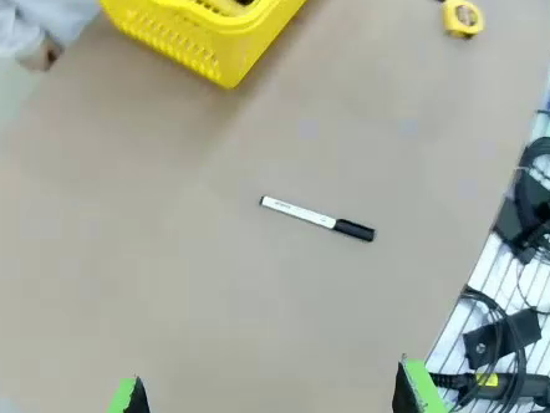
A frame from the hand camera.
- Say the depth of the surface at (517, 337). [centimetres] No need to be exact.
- The camera is 62 centimetres from the surface at (517, 337).
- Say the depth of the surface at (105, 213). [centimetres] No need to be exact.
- The camera is 50 centimetres from the surface at (105, 213).
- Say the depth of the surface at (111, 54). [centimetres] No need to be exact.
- The camera is 54 centimetres from the surface at (111, 54).
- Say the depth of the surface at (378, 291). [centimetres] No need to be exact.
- The camera is 51 centimetres from the surface at (378, 291).
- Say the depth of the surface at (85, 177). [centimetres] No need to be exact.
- The camera is 51 centimetres from the surface at (85, 177).
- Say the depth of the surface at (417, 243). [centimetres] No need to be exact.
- The camera is 53 centimetres from the surface at (417, 243).
